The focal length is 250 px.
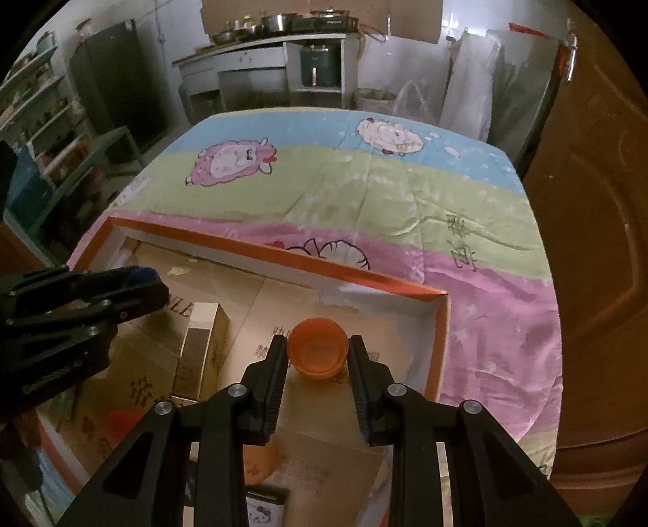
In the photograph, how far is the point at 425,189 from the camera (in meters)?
0.216

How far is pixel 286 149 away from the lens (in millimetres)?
263

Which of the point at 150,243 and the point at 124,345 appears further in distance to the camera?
the point at 150,243

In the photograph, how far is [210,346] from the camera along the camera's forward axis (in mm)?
124

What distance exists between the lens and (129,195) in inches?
9.97

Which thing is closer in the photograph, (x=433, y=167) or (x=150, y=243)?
(x=150, y=243)

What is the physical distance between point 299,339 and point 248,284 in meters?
0.065

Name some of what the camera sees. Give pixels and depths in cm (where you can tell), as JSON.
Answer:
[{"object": "small carton", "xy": [200, 349], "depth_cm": 12.0}, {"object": "Hello Kitty tin", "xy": [265, 509]}, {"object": "orange bottle cap", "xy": [316, 354], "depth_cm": 11.6}]

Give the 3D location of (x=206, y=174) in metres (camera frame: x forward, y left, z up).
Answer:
(0.252, 0.131, 0.119)

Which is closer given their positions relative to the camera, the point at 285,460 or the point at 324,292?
the point at 285,460

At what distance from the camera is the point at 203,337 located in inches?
4.90

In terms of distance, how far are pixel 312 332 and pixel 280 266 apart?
0.163 ft

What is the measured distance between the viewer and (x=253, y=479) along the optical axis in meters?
0.090

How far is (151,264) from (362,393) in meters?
0.196

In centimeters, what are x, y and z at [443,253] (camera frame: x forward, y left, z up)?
(17.5, -9.5, 1.8)

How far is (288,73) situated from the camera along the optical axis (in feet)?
3.600

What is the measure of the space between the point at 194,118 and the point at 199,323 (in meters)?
2.103

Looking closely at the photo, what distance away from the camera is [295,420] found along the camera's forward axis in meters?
0.117
